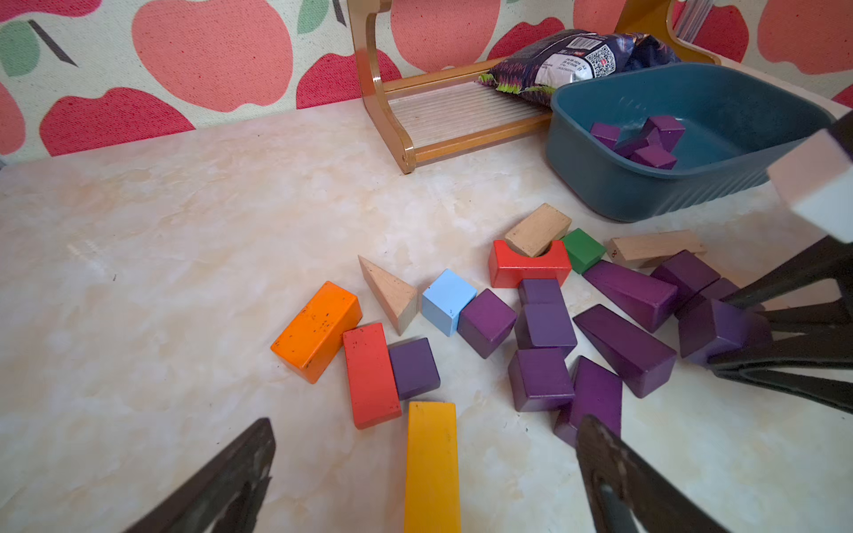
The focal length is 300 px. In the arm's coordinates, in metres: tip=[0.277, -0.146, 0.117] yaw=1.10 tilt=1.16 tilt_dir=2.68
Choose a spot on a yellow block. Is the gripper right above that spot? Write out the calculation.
Yellow block: pixel (433, 515)
Spot straight below the gripper: (424, 469)
Error right in the image: about 0.005 m
Error up in the image: about -0.019 m
Image right, in the arm's axes = (cos(yaw), sin(yaw)) = (cos(1.10), sin(1.10)) = (0.454, 0.891)
Image up, in the arm's axes = (-sin(yaw), cos(yaw)) = (-0.891, 0.454)
Move = error right * image right + error up * image up = 0.005 * (0.454, 0.891) + (-0.019) * (-0.891, 0.454) = (0.019, -0.004) m
New position = tip + move = (0.277, -0.146) + (0.019, -0.004) = (0.296, -0.150) m
Distance to move = sqrt(0.019^2 + (-0.004)^2) = 0.019 m
Lined up (within 0.02 m)? 0.019 < 0.02, so yes
